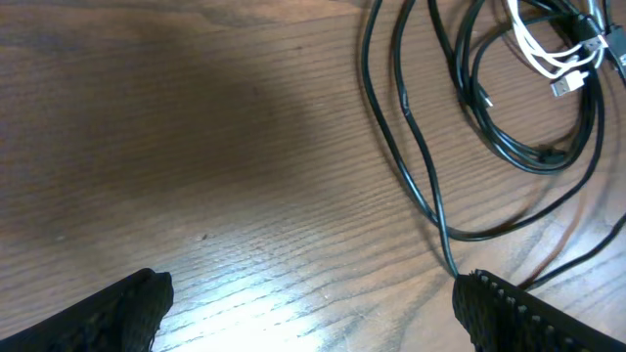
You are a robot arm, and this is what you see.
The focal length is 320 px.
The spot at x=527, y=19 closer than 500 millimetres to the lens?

Yes

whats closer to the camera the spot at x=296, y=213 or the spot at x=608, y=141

The spot at x=296, y=213

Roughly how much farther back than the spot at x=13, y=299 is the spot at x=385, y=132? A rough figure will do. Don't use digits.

Sixty-six millimetres

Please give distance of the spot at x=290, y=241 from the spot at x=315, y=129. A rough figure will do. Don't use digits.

Sixty-seven millimetres

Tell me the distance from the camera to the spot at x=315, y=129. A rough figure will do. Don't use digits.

One hundred eighty-nine millimetres

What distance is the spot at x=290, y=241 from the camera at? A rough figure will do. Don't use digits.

One hundred seventy-nine millimetres

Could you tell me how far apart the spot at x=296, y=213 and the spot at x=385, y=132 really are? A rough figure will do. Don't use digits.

Seventy-six millimetres

